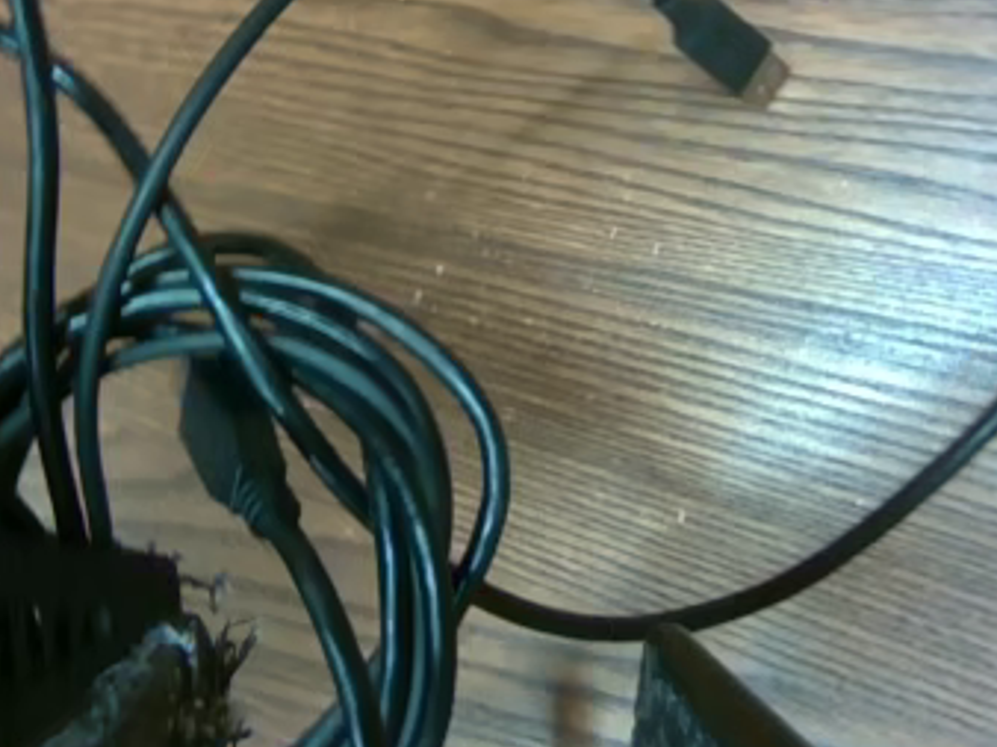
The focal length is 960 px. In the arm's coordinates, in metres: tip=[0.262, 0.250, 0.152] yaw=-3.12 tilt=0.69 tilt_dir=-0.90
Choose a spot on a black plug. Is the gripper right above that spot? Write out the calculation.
Black plug: pixel (724, 42)
Where the gripper would land: (734, 523)
Offset right in the image ≈ 0.001 m
Offset up in the image ≈ 0.124 m
Image right, in the arm's axes = (cos(yaw), sin(yaw)) = (cos(-3.12), sin(-3.12)) = (-1.000, -0.022)
Image up, in the arm's axes = (-sin(yaw), cos(yaw)) = (0.022, -1.000)
Move = offset right × image right + offset up × image up = 0.001 × (-1.000, -0.022) + 0.124 × (0.022, -1.000) = (0.002, -0.124) m
Goal = tip + move = (0.262, 0.250) + (0.002, -0.124) = (0.264, 0.126) m
Length of the move = √(0.002² + (-0.124)²) = 0.124 m
Lined up (within 0.02 m)? 0.124 ≥ 0.02, so no
